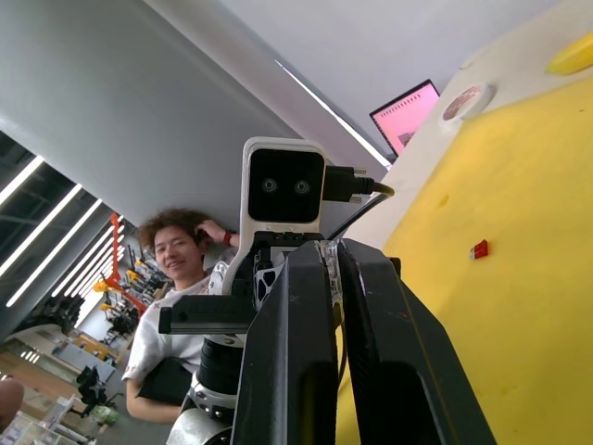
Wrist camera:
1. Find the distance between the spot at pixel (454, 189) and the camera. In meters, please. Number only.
0.484
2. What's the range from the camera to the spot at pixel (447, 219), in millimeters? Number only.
450
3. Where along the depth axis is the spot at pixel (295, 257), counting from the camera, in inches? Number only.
3.2
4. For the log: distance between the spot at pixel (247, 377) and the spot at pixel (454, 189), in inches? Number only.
18.9
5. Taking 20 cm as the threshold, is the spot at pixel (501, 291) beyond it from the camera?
Yes.
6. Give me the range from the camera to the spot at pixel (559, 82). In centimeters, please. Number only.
46.1
